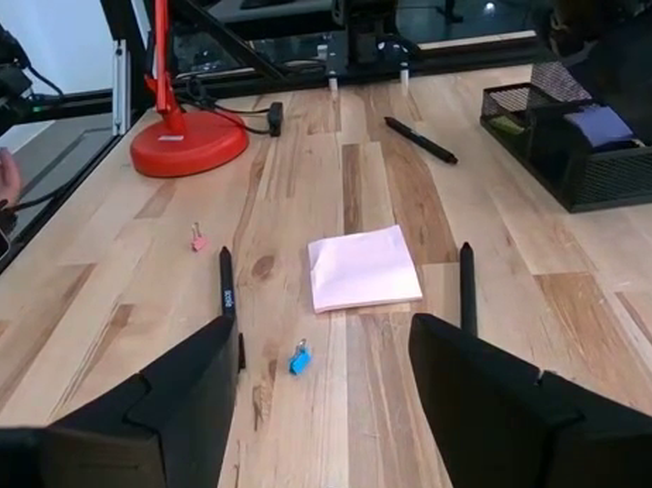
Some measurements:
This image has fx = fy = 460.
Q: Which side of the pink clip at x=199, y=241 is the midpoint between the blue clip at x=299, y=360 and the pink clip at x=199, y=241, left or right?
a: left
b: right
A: b
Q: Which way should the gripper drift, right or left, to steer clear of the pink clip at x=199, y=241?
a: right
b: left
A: a
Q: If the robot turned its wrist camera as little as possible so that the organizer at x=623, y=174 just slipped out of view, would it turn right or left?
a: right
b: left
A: b
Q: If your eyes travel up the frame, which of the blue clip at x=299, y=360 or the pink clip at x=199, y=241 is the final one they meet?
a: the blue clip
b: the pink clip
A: b
